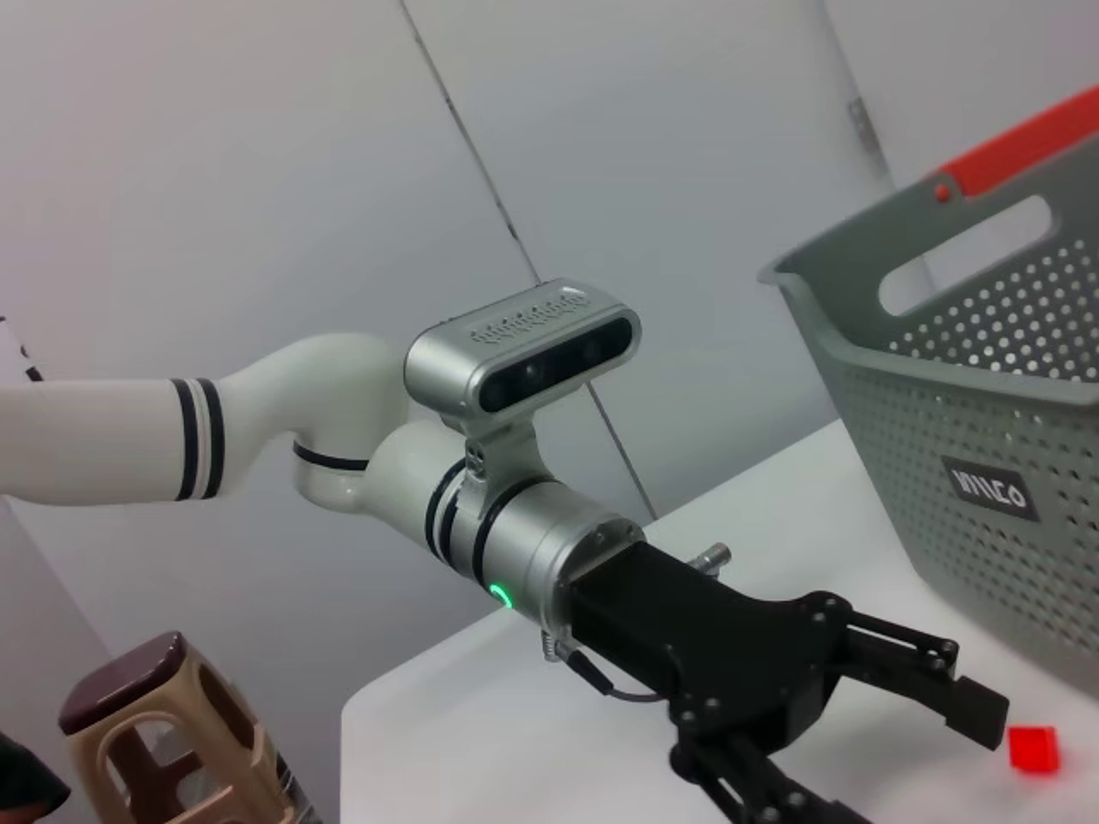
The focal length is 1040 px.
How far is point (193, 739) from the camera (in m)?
2.028
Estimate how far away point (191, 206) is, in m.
0.796
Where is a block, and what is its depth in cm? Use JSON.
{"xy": [1031, 749], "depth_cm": 41.1}
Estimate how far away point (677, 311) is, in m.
0.866
